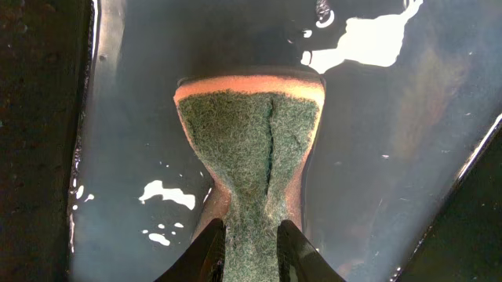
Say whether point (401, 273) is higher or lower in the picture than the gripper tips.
Lower.

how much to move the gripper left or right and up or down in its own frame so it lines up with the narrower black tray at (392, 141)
Right: 6.2 cm, up: 2.4 cm.

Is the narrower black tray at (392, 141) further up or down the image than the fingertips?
Up.

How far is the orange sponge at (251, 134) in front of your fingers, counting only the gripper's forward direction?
0.7 cm.

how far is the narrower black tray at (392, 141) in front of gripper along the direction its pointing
2.9 cm.

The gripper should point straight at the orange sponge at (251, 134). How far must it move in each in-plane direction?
Right: 0.1 cm, up: 3.7 cm.

